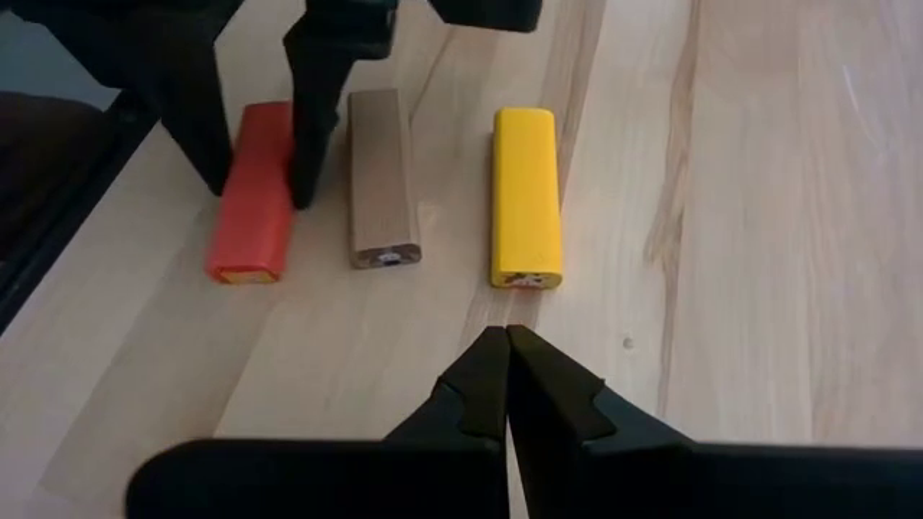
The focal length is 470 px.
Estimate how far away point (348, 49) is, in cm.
14.5
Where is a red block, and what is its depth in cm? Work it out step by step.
Location: (257, 211)
Edges: (225, 185), (290, 200)
Size in the image = √((290 − 225)² + (200 − 185)²) = 67 px
True size ≈ 2.4 cm
Distance from the camera = focal length × true size ÷ size in the image = 470 × 2.4 ÷ 67 = 16.8 cm
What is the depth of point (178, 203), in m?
0.190
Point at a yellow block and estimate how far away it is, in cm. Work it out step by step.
Location: (527, 265)
Edges: (493, 198), (557, 198)
Size in the image = 557 − 493 = 64 px
True size ≈ 2.3 cm
Distance from the camera = focal length × true size ÷ size in the image = 470 × 2.3 ÷ 64 = 16.9 cm
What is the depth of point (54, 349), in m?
0.164
